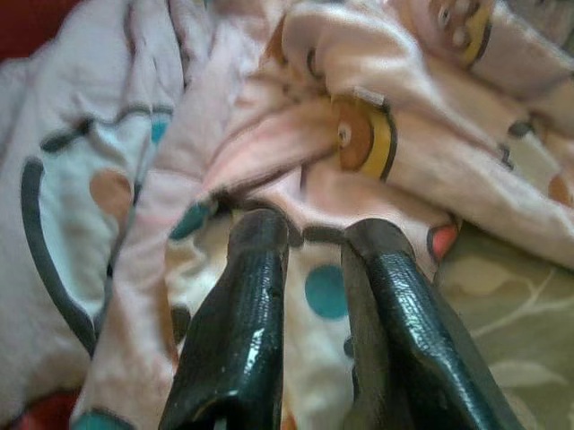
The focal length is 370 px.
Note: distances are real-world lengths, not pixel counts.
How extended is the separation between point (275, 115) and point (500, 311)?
0.614ft

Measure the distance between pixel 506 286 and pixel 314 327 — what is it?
0.117 meters

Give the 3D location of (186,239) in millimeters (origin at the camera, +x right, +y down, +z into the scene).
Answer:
(-57, 13, 202)

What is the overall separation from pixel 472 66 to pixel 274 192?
16.4 cm

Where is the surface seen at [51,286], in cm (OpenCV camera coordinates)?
(-12.3, 3.7, 18.7)

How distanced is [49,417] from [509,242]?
259 mm

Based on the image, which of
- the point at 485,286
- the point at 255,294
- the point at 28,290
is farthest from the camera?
the point at 485,286

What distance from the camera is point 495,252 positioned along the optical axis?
0.212 meters

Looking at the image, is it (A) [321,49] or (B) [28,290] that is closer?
(B) [28,290]

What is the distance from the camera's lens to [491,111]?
0.232 meters

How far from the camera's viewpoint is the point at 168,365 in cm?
17.6

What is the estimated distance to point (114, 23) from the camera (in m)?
0.340

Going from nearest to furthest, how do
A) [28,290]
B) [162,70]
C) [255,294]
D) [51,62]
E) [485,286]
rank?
1. [255,294]
2. [28,290]
3. [485,286]
4. [51,62]
5. [162,70]

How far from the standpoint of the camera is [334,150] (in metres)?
0.236

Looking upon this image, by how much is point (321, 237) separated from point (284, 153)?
0.067m

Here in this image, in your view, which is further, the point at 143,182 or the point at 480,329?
the point at 143,182

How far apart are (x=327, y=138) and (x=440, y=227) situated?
0.090m

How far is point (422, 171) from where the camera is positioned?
0.206 metres

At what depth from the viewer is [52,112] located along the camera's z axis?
23.6 centimetres

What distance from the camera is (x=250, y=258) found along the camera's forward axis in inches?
2.78

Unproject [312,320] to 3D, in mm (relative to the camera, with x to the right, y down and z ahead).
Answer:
(12, 51, 177)

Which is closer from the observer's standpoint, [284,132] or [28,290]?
[28,290]

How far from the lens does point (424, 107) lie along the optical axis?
212mm
